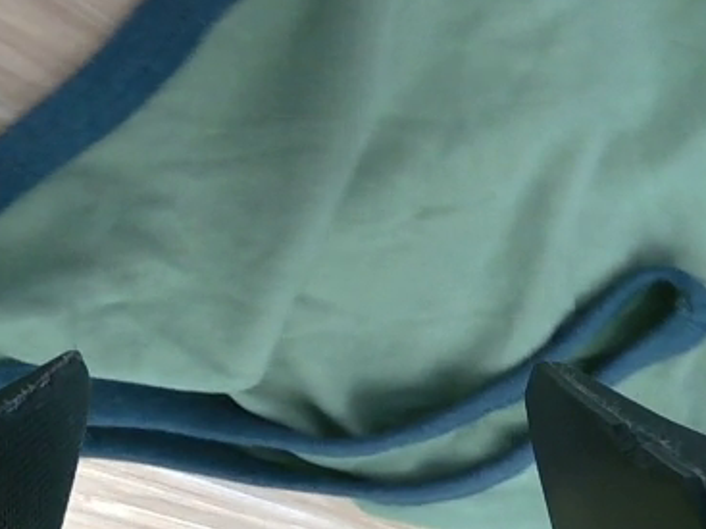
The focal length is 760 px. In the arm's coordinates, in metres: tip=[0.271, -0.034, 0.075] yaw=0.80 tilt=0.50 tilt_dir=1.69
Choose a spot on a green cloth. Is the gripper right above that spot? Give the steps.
Green cloth: at (541, 54)
Where the gripper would land: (238, 235)
Offset right in the image: about 0.085 m
Offset up in the image: about 0.043 m
Image right, in the arm's axes = (cos(yaw), sin(yaw)) = (cos(0.80), sin(0.80)) = (0.697, 0.717)
Image up, in the arm's axes = (-sin(yaw), cos(yaw)) = (-0.717, 0.697)
Move = offset right * image right + offset up * image up = 0.085 * (0.697, 0.717) + 0.043 * (-0.717, 0.697) = (0.028, 0.091) m
Target = tip + move = (0.271, -0.034) + (0.028, 0.091) = (0.299, 0.057) m
Length of the move = sqrt(0.028^2 + 0.091^2) = 0.095 m
Lined up (within 0.02 m)? 0.095 >= 0.02, so no
